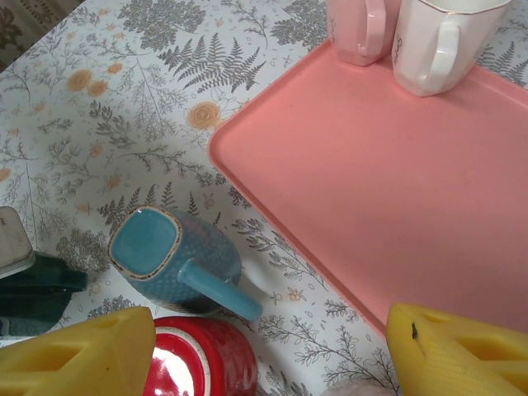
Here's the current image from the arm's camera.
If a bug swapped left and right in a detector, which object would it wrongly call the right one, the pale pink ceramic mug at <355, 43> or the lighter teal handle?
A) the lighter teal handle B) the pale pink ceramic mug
A)
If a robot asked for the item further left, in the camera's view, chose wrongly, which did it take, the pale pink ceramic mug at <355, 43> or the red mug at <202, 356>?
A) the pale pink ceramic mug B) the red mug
A)
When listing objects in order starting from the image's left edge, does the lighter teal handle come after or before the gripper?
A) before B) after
A)
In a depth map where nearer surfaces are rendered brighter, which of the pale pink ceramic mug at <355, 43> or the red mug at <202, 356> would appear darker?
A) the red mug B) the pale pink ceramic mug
B)
